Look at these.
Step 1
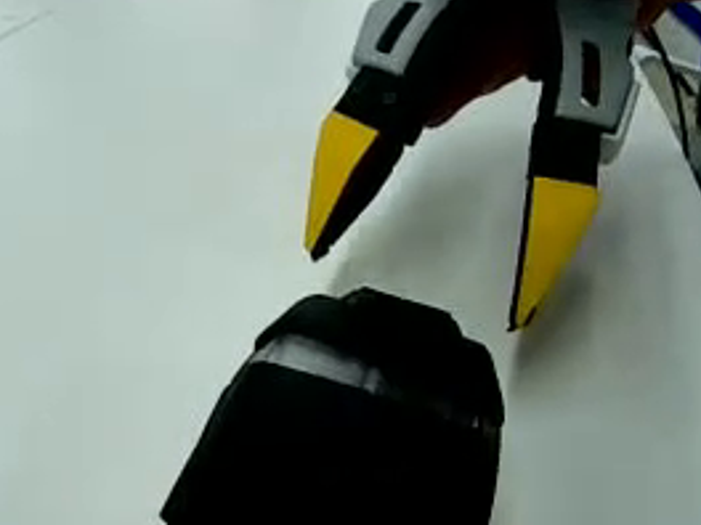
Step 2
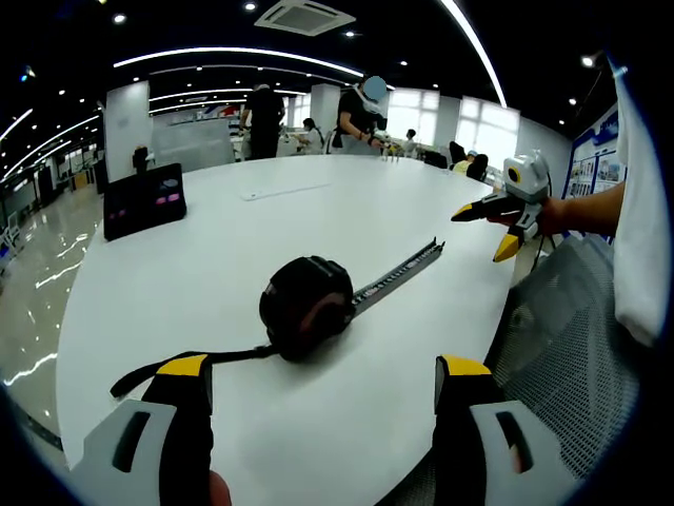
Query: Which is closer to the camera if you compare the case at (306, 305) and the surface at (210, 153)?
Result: case at (306, 305)
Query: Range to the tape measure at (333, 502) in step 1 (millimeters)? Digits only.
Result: 63
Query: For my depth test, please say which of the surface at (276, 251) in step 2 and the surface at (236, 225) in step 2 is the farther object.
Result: surface at (236, 225) in step 2
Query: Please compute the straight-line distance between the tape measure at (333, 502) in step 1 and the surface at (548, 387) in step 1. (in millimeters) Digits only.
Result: 150
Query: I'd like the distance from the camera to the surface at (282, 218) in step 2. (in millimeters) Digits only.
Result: 463
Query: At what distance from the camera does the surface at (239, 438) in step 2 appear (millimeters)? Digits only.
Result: 125
